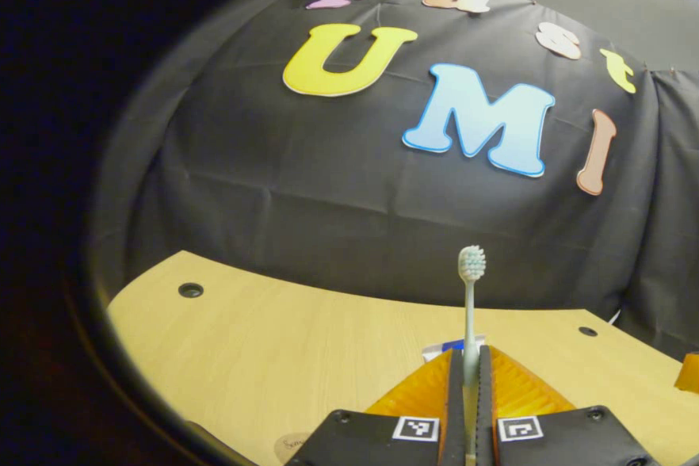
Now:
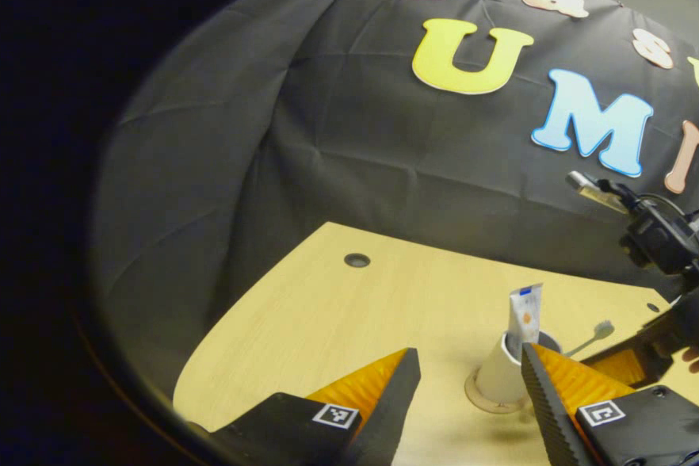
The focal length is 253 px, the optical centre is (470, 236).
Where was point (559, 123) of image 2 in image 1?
[436, 120]
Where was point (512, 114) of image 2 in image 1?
[383, 116]
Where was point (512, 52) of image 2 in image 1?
[389, 49]
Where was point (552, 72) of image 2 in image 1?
[435, 67]
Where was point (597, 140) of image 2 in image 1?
[484, 137]
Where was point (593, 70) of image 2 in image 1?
[484, 63]
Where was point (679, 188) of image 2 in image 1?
[596, 188]
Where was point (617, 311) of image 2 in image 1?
[536, 341]
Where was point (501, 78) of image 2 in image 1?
[370, 77]
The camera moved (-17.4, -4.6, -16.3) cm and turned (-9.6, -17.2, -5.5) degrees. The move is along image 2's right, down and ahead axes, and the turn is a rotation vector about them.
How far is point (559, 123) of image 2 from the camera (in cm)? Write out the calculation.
Match in image 1: (436, 120)
Lens distortion: too large to triangulate
Depth by eye: about 73.6 cm
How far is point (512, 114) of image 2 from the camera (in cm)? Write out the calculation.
Match in image 1: (383, 116)
Lens distortion: too large to triangulate
Depth by eye: about 72.4 cm
